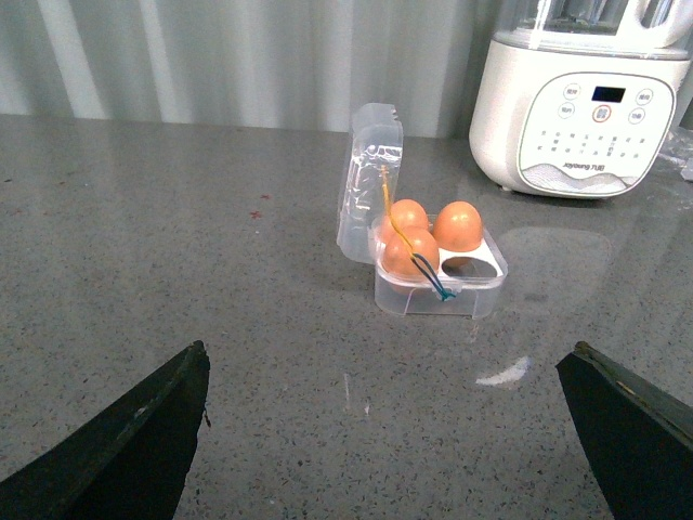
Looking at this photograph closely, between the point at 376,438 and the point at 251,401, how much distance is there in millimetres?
76

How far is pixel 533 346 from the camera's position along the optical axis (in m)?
0.310

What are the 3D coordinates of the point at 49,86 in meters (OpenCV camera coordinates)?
(-0.505, -0.307, 0.729)

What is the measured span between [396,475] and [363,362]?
80 millimetres

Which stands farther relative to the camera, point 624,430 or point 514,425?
point 514,425

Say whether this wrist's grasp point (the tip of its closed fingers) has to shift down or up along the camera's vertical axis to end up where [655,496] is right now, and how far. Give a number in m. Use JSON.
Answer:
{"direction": "down", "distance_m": 0.019}

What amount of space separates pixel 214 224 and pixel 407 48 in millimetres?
455

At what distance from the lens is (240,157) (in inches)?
24.42

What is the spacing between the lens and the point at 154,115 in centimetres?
75.1

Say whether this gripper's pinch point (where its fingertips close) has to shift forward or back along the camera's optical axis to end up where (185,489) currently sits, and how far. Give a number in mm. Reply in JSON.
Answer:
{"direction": "forward", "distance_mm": 108}

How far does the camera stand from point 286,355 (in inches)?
11.34

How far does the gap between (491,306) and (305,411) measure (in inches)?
6.49

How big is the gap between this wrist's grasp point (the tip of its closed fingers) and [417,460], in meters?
0.153

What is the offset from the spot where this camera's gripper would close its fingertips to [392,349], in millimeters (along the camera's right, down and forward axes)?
(23, 36, 196)

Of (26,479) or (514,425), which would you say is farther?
(514,425)

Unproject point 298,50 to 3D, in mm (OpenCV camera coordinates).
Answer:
(-76, -348, 692)

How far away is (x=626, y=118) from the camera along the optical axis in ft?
1.492

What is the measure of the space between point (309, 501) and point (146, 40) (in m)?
0.740

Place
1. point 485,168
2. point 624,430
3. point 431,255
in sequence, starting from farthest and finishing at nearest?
1. point 485,168
2. point 431,255
3. point 624,430

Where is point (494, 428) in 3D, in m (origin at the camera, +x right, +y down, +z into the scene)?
(0.086, 0.093, 0.247)

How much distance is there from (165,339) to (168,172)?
1.075 ft

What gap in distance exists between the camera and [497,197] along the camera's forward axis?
53.8cm

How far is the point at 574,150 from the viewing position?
47.6cm

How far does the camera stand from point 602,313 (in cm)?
34.7

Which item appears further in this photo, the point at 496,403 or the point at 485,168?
the point at 485,168

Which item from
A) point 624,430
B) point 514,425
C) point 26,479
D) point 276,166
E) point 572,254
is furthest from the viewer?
point 276,166

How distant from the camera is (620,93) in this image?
44.3 centimetres
